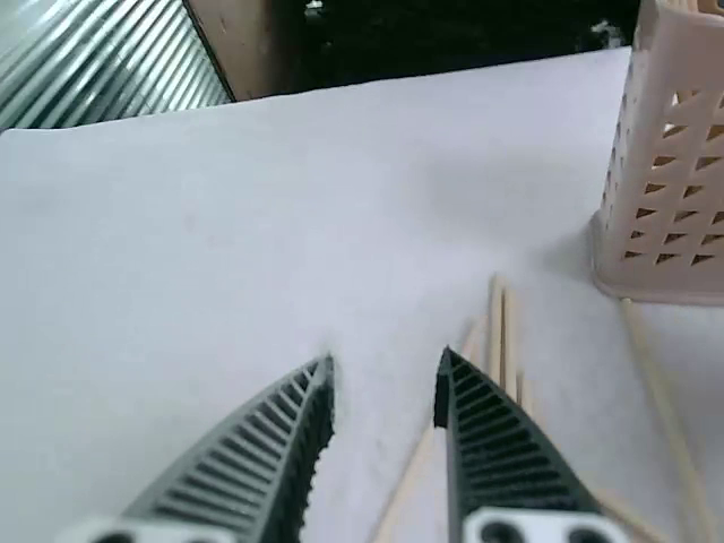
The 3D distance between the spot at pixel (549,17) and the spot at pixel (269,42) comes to 610 mm.
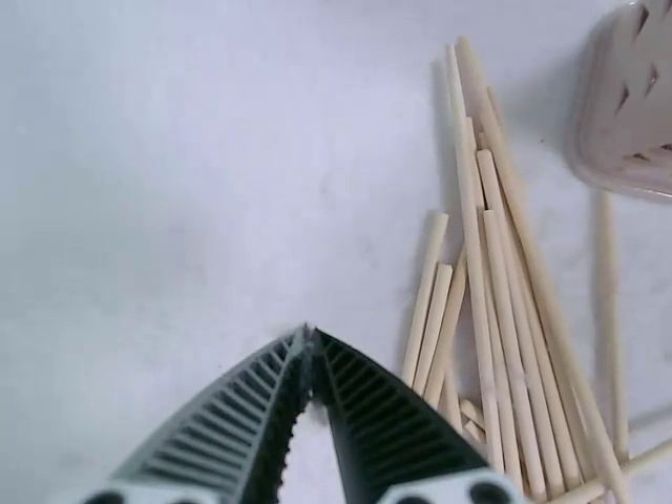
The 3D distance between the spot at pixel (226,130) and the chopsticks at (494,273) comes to 121 mm.
